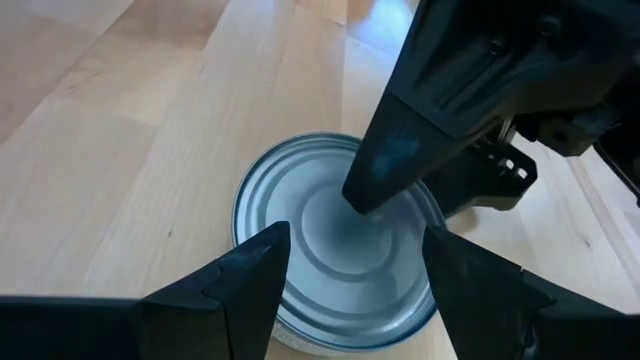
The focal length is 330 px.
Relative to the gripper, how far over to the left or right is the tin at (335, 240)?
0.6 cm to the left
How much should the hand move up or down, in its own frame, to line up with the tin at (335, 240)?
0.2 cm down
